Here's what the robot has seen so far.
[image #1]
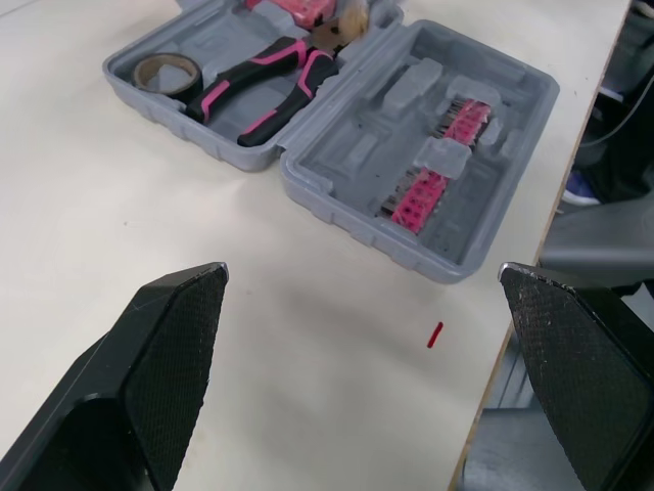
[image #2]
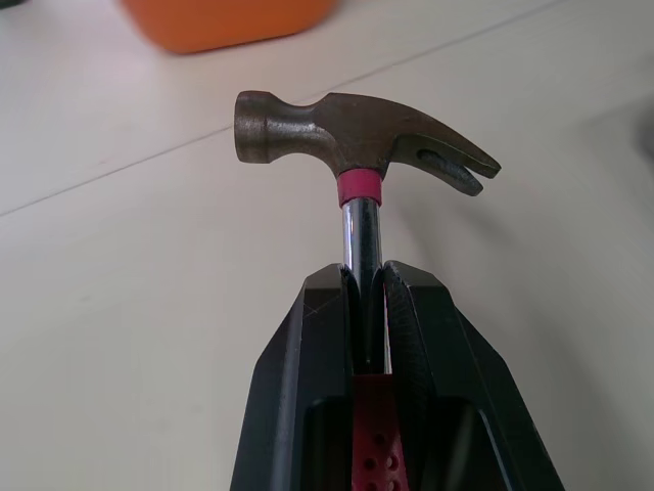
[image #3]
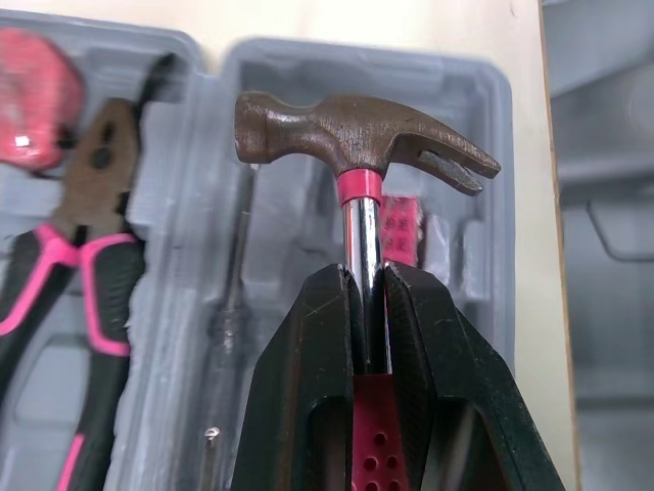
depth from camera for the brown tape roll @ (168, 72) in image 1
About 10.1 in.

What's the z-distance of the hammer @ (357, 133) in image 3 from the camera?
It's about 4.3 in away.

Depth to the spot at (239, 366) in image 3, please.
Roughly 5.7 in.

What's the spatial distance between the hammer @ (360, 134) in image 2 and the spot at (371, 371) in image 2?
Around 2.4 in, point to point.

